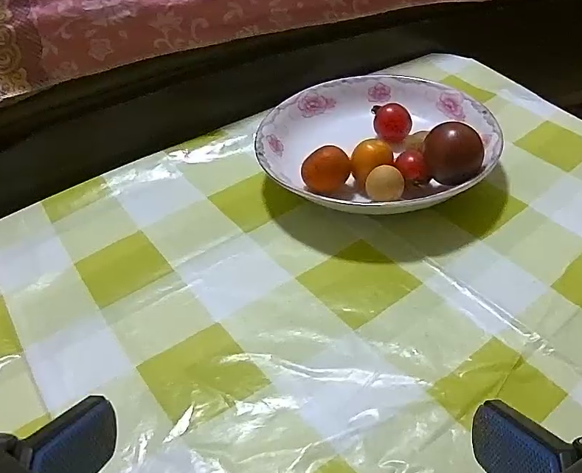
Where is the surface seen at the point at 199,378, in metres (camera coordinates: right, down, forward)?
(-0.048, 0.074, 0.279)

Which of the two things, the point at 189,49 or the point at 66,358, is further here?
the point at 189,49

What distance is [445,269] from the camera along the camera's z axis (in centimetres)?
32.1

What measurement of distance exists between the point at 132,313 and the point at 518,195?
0.272 m

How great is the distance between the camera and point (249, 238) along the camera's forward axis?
36.4 cm

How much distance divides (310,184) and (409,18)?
0.841 ft

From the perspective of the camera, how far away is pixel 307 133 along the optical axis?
1.420ft

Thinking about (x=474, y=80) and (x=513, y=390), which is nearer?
(x=513, y=390)

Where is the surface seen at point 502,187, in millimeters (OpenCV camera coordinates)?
(152, -37, 374)

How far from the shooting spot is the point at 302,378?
273 millimetres

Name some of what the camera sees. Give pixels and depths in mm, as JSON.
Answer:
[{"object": "checked tablecloth", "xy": [290, 295], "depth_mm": 320}, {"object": "flowered bowl", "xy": [290, 118], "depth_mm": 432}, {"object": "fruits", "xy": [372, 159], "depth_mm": 365}]

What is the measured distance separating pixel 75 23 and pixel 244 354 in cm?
29.9

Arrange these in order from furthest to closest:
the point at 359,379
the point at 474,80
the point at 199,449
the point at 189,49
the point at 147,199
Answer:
the point at 474,80 > the point at 189,49 > the point at 147,199 > the point at 359,379 > the point at 199,449

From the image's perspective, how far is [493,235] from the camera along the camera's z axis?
1.113 ft

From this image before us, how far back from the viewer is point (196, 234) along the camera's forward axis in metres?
0.373

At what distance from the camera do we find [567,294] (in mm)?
293

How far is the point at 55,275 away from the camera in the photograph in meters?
0.350

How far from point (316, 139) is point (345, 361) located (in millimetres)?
207
